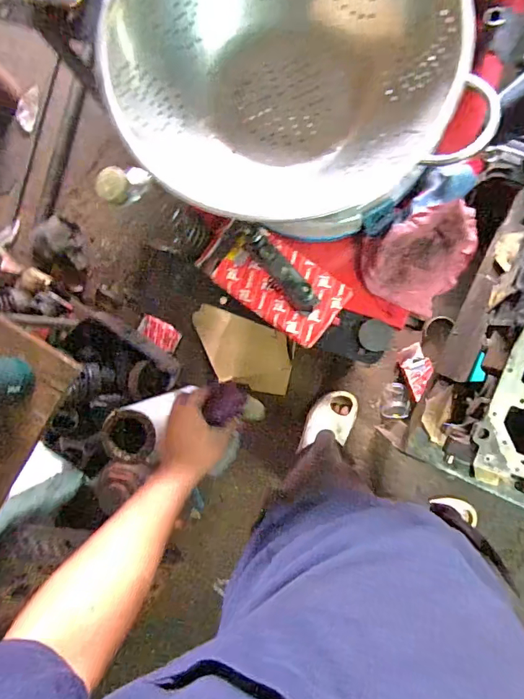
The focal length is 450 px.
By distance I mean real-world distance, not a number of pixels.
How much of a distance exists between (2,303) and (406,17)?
3.694 ft

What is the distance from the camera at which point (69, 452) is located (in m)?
1.189

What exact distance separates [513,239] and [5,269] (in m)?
1.248

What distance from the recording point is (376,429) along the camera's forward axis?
129.3 centimetres

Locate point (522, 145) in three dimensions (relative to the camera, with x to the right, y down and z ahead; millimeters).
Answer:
(685, -536, 1194)

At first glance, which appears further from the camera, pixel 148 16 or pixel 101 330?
pixel 101 330

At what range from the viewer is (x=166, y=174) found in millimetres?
446

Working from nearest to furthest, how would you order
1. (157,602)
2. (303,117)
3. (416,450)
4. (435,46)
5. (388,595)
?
1. (388,595)
2. (435,46)
3. (303,117)
4. (416,450)
5. (157,602)

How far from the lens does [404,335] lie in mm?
1308

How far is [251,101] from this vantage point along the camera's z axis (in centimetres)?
54.5

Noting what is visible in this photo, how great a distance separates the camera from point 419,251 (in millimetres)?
583

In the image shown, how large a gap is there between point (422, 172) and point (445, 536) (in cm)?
41.3

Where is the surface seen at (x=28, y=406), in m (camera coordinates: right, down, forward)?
(-0.392, 0.095, 0.763)

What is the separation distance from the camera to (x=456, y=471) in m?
0.969

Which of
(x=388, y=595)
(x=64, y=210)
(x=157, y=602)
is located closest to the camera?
(x=388, y=595)

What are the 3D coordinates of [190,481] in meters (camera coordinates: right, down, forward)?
(-0.083, 0.153, 0.526)

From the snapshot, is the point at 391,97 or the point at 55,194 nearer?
the point at 391,97

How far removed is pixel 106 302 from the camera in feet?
4.553

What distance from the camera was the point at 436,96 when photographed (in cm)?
43.9

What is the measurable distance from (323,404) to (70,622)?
0.975 m

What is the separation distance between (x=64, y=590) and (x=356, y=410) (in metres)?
0.995

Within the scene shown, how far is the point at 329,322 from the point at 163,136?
0.283 meters
